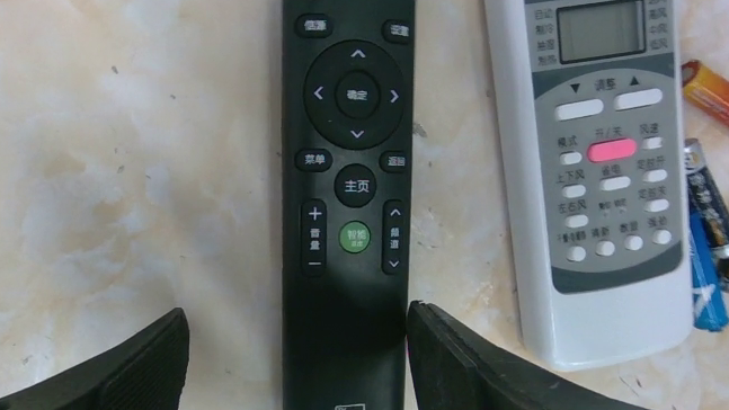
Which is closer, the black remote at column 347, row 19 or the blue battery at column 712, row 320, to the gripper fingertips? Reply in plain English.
The black remote is the nearer one.
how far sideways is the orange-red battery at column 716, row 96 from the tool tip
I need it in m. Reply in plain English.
From here, 0.132 m to the right.
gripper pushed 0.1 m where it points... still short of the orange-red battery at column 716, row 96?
no
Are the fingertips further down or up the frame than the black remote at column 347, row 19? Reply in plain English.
In the frame, the fingertips appear further down.
